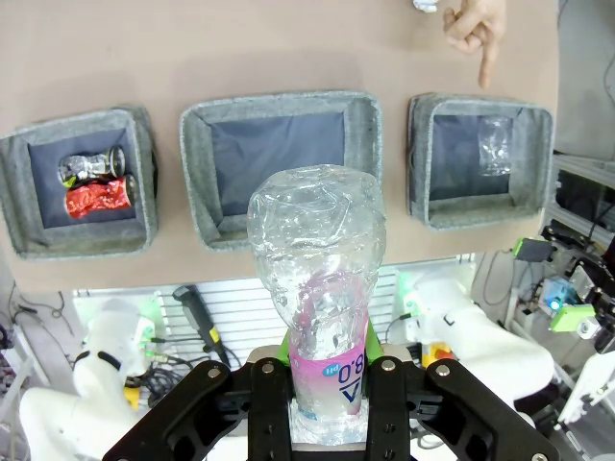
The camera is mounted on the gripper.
Q: Distance from camera to pixel x=276, y=217: does it exceed 0.05 m?
A: Yes.
Q: In this picture, how far from the camera is pixel x=219, y=383?
A: 0.098 m.
Q: Let me check the distance from pixel x=276, y=217 to pixel x=219, y=383.
A: 0.054 m.
Q: If you stretched a string from pixel x=444, y=163 straight to pixel x=403, y=199, how long would it be?
A: 0.103 m.
Q: What's the distance to pixel x=403, y=199 from the camera position?
A: 0.624 m.
Q: Pixel x=275, y=246 — depth?
A: 0.098 m.
Q: Pixel x=314, y=350: less than 0.05 m from camera?
A: No.
